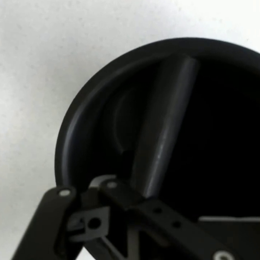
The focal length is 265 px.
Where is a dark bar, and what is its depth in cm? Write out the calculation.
Location: (165, 126)
Edge pixels: (144, 119), (179, 130)
Size in pixels = sqrt((179 - 144)^2 + (130 - 119)^2) = 37 px
Real size ≈ 2.2 cm
Distance = focal length * real size / size in pixels = 265 * 2.2 / 37 = 15.8 cm
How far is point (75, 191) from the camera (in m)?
0.109
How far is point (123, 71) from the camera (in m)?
0.159
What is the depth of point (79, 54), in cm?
28.9
